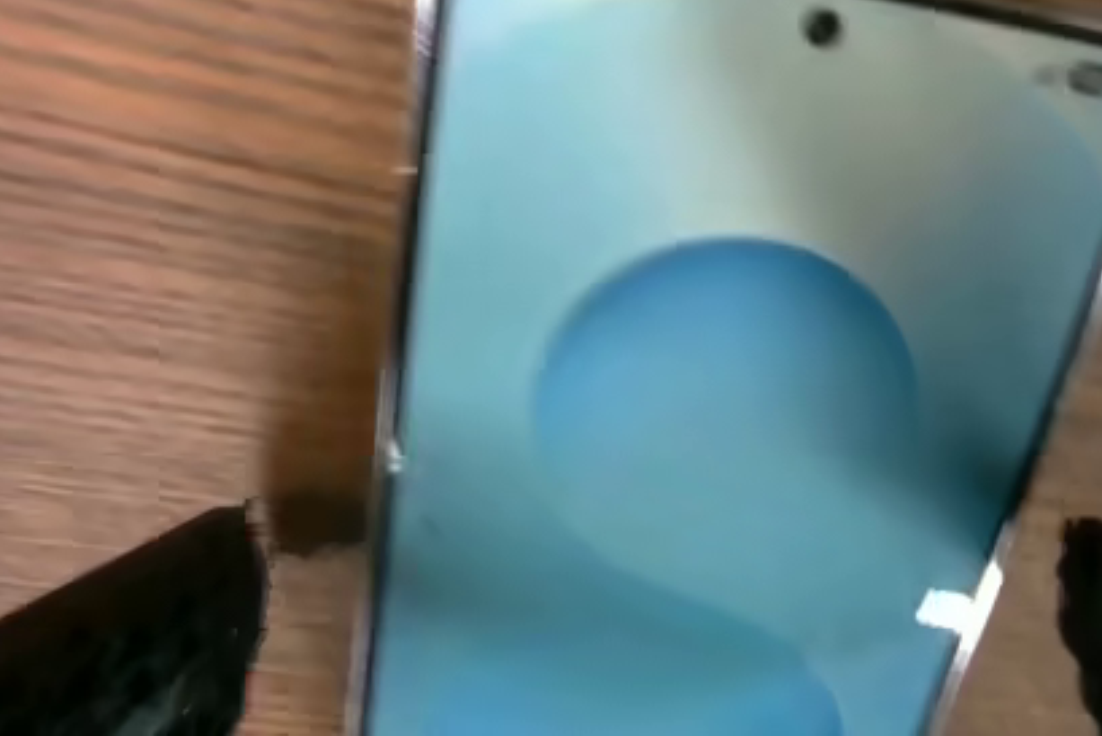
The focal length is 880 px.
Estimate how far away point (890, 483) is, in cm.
10.3
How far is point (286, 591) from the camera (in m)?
0.10
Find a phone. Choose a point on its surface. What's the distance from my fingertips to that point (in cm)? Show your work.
Where the fingertips would meet: pixel (669, 563), depth ≈ 9.5 cm
Phone: pixel (788, 171), depth ≈ 8.9 cm
Ahead = object depth - fingertip depth = 8.9 - 9.5 = -0.6 cm
Right of the fingertips ≈ 1.2 cm
Down from the fingertips ≈ -4.2 cm
Straight-line distance = √(ahead² + right² + down²) = √((-0.6)² + 1.2² + (-4.2)²) = 4.4 cm
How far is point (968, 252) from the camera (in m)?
0.09
